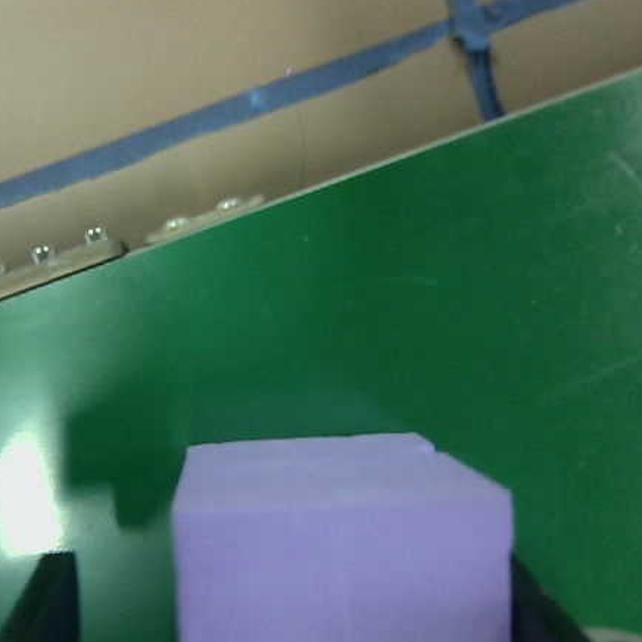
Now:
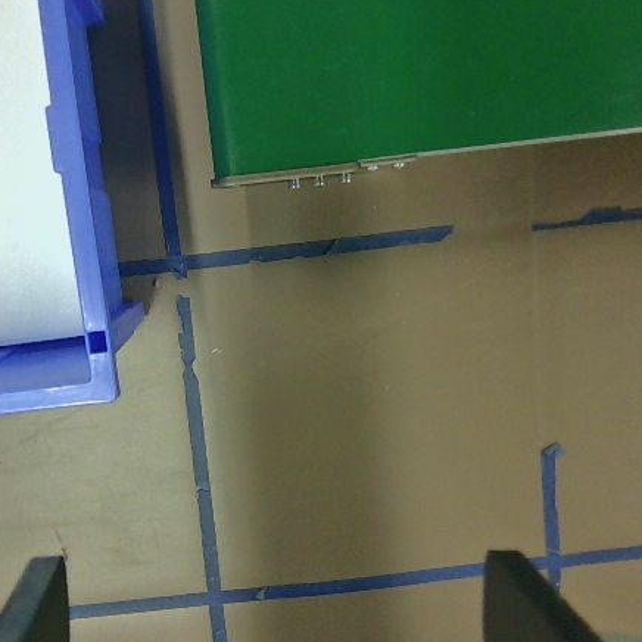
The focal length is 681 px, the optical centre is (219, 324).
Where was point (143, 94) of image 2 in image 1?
out of view
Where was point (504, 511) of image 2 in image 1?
out of view
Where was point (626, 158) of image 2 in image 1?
out of view
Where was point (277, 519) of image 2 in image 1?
out of view
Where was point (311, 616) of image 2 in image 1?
out of view
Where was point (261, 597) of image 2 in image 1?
out of view
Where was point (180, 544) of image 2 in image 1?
out of view
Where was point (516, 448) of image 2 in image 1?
out of view
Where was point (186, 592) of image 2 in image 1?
out of view
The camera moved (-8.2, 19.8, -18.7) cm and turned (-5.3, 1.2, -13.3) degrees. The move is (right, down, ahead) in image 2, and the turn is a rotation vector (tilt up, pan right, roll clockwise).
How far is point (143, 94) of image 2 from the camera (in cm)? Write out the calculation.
In image 1: out of view, so can't triangulate
Depth: about 43.9 cm
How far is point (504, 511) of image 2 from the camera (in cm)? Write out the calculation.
In image 1: out of view, so can't triangulate
Depth: about 47.4 cm
